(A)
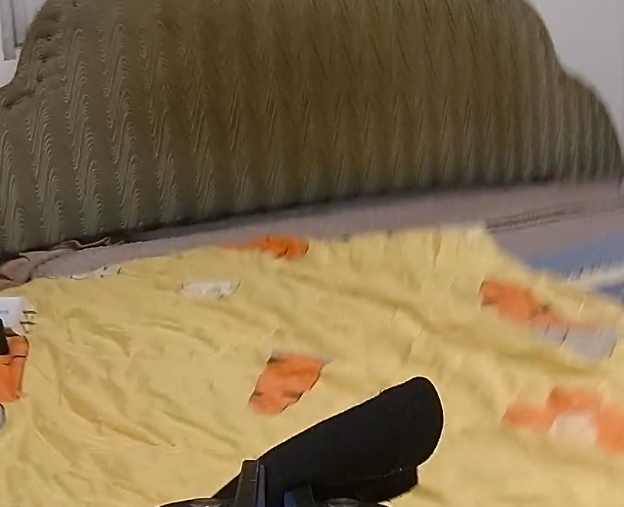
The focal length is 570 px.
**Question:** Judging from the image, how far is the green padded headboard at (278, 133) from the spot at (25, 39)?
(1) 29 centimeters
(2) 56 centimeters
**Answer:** 2

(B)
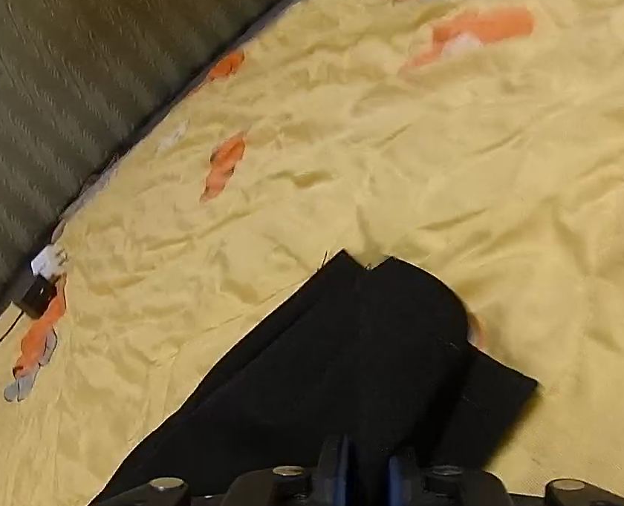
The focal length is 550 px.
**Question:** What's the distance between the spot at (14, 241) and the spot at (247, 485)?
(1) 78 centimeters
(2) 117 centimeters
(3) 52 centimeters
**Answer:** 2

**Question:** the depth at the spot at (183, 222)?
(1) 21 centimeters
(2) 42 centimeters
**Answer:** 2

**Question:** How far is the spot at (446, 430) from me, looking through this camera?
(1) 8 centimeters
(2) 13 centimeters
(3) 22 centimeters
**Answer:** 2

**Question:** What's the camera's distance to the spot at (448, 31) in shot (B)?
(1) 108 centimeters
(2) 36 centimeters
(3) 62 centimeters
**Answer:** 2

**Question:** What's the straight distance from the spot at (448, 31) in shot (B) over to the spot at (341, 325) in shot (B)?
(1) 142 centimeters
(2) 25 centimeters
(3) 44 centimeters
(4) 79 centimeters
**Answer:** 2

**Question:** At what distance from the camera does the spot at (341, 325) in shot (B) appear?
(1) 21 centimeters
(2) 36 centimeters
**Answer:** 1

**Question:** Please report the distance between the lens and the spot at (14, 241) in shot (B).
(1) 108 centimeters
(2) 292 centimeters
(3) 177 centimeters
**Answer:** 1

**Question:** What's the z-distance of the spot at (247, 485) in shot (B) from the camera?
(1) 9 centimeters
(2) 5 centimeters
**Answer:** 1

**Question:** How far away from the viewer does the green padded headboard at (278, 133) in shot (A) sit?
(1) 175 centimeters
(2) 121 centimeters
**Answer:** 2

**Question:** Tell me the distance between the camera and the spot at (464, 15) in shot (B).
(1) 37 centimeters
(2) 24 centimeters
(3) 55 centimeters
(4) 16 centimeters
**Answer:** 1

